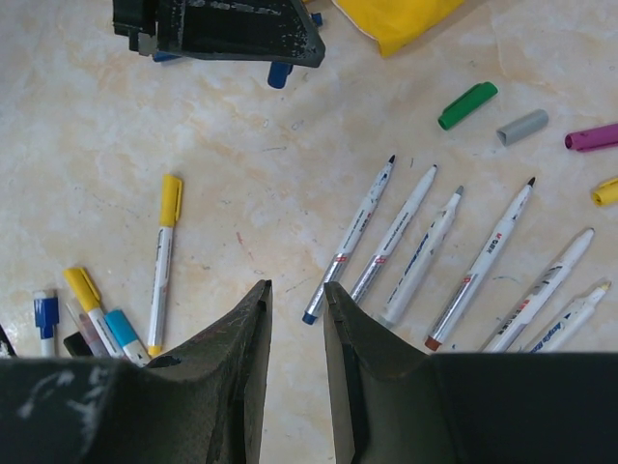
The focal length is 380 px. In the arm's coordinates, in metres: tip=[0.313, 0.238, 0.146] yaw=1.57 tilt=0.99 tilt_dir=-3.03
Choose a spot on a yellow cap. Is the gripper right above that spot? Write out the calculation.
Yellow cap: at (78, 279)
Going straight down, the gripper lands at: (331, 281)
Offset right in the picture ≈ -0.208 m
Offset up in the picture ≈ 0.000 m
Picture right, in the arm's axes = (cos(yaw), sin(yaw)) = (cos(1.57), sin(1.57)) = (0.001, 1.000)
Picture up, in the arm's axes = (-sin(yaw), cos(yaw)) = (-1.000, 0.001)
Move = offset right × picture right + offset up × picture up = -0.208 × (0.001, 1.000) + 0.000 × (-1.000, 0.001) = (0.000, -0.208) m
New position = tip + move = (0.313, 0.238) + (0.000, -0.208) = (0.313, 0.030) m
Distance to move = √(0.000² + (-0.208)²) = 0.208 m
Lined up (within 0.02 m)? 0.208 ≥ 0.02, so no
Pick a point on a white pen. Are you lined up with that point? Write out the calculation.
White pen: at (314, 309)
Going straight down, the gripper lands at: (331, 281)
Offset right in the picture ≈ -0.012 m
Offset up in the picture ≈ -0.020 m
Picture right, in the arm's axes = (cos(yaw), sin(yaw)) = (cos(1.57), sin(1.57)) = (0.001, 1.000)
Picture up, in the arm's axes = (-sin(yaw), cos(yaw)) = (-1.000, 0.001)
Move = offset right × picture right + offset up × picture up = -0.012 × (0.001, 1.000) + (-0.020) × (-1.000, 0.001) = (0.020, -0.012) m
New position = tip + move = (0.313, 0.238) + (0.020, -0.012) = (0.333, 0.226) m
Distance to move = √(0.020² + (-0.012)²) = 0.023 m
Lined up (within 0.02 m)? 0.023 ≥ 0.02, so no
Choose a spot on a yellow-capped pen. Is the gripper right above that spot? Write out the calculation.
Yellow-capped pen: at (172, 184)
Going straight down, the gripper lands at: (331, 281)
Offset right in the picture ≈ -0.125 m
Offset up in the picture ≈ 0.075 m
Picture right, in the arm's axes = (cos(yaw), sin(yaw)) = (cos(1.57), sin(1.57)) = (0.001, 1.000)
Picture up, in the arm's axes = (-sin(yaw), cos(yaw)) = (-1.000, 0.001)
Move = offset right × picture right + offset up × picture up = -0.125 × (0.001, 1.000) + 0.075 × (-1.000, 0.001) = (-0.075, -0.125) m
New position = tip + move = (0.313, 0.238) + (-0.075, -0.125) = (0.238, 0.113) m
Distance to move = √((-0.075)² + (-0.125)²) = 0.146 m
Lined up (within 0.02 m)? 0.146 ≥ 0.02, so no
